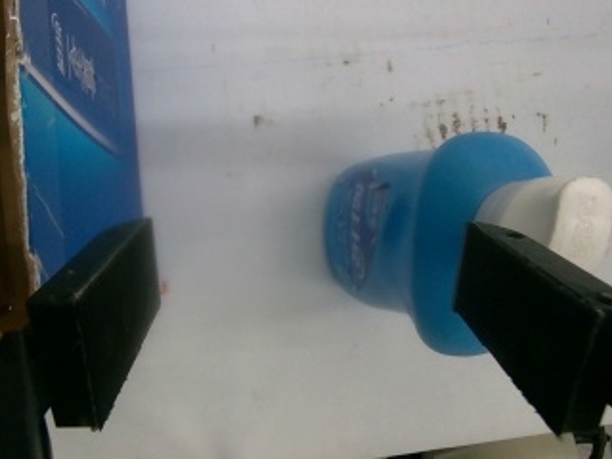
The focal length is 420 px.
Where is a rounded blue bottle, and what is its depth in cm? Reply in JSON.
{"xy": [408, 196], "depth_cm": 15.6}
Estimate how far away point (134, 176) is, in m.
0.272
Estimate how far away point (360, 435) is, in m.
0.309
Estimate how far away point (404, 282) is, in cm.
15.6
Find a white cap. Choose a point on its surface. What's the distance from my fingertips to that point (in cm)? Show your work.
Where the fingertips would meet: pixel (301, 257), depth ~ 11.4 cm
White cap: pixel (557, 209), depth ~ 10.4 cm
Forward = object depth - fingertip depth = 10.4 - 11.4 = -1.0 cm
Right of the fingertips ~ 6.4 cm
Down from the fingertips ~ -1.3 cm
Straight-line distance = sqrt(forward**2 + right**2 + down**2) = sqrt((-1.0)**2 + 6.4**2 + (-1.3)**2) = 6.6 cm
